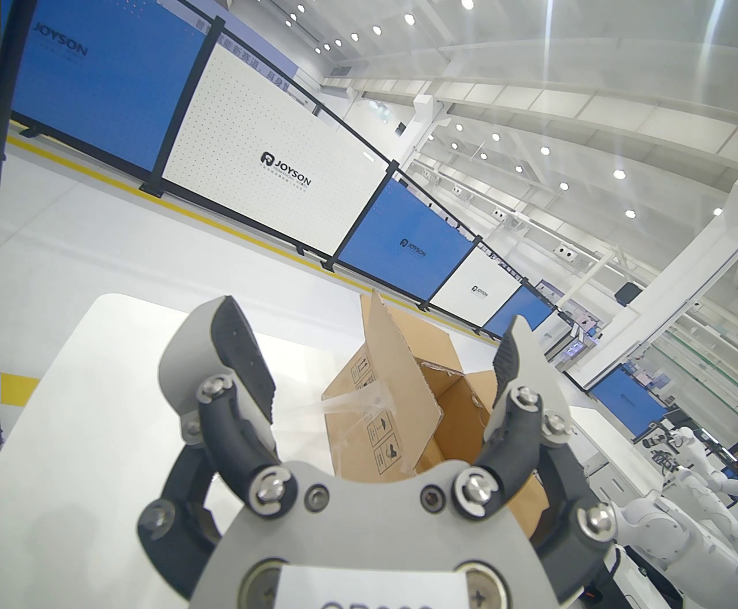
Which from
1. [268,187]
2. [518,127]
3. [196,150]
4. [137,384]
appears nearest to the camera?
[137,384]

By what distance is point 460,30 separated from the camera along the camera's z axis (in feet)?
24.881

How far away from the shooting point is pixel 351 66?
9494 millimetres

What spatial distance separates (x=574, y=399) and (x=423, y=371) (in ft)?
19.103

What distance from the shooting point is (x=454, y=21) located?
24.367ft

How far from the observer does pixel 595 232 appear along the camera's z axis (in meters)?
7.912

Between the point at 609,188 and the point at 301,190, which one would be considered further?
the point at 609,188

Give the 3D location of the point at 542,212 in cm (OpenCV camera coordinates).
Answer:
(544.4, -302.4, 887.6)

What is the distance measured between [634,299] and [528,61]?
274.59 inches

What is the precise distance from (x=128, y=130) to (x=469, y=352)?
148.46 inches

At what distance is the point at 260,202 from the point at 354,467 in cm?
227.9

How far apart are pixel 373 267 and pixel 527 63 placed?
344.96 inches

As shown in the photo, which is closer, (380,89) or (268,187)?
(268,187)

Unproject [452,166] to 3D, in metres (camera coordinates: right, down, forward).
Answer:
(2.758, -4.952, 9.792)

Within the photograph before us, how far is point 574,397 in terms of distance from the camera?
5.011 m

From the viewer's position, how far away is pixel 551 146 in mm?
8199

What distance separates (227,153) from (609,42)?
8774mm

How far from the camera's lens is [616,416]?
5626 millimetres

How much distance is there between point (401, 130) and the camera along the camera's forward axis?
9334mm

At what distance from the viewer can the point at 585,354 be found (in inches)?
236.60

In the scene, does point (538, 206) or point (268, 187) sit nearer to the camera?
point (268, 187)

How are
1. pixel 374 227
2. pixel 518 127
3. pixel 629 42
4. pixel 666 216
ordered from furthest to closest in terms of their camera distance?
pixel 518 127
pixel 666 216
pixel 629 42
pixel 374 227

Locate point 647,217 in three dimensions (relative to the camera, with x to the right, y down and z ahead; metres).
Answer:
(7.476, -2.397, 7.068)
